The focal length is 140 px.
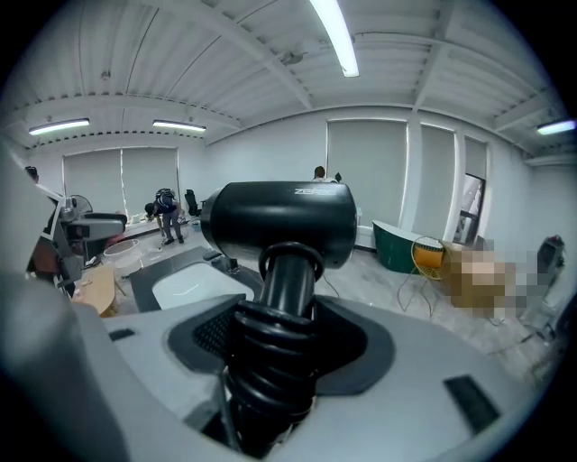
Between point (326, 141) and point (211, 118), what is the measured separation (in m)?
2.483

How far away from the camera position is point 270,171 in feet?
10.318

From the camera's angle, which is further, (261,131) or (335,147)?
(261,131)

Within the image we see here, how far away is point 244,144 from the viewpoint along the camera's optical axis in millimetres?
3274

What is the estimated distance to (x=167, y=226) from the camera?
2504 millimetres

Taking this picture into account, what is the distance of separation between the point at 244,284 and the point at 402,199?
116.59 inches

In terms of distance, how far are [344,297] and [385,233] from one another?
1.148 meters

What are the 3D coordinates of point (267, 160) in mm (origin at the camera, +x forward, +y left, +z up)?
(3095, 344, 1728)

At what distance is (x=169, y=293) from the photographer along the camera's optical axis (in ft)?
1.450

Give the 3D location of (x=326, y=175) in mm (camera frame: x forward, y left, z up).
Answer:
(2620, -942, 1145)

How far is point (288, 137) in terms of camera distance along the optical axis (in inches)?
105.66

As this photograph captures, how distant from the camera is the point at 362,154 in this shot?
2162mm

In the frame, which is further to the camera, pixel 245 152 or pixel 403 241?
pixel 245 152

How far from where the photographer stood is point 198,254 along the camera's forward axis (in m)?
0.754

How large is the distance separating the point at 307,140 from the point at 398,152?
1.802m

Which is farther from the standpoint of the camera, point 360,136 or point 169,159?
point 169,159
